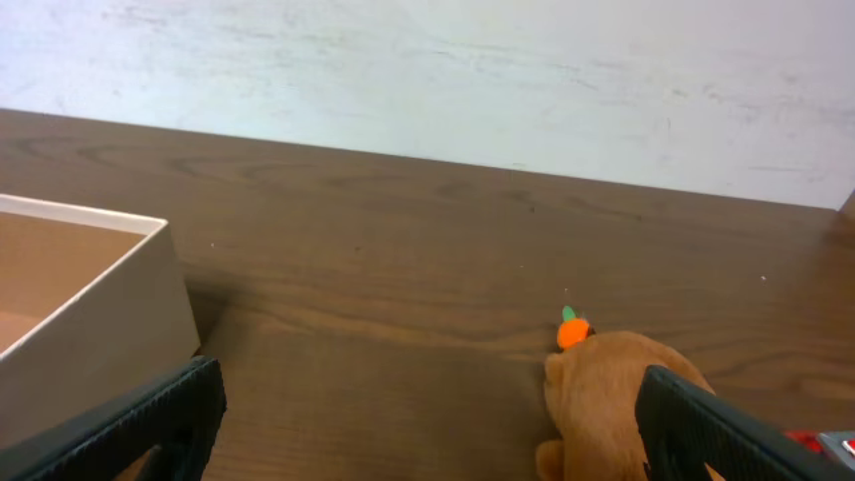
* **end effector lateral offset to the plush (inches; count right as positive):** +3.5
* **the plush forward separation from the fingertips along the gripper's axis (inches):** 4.0
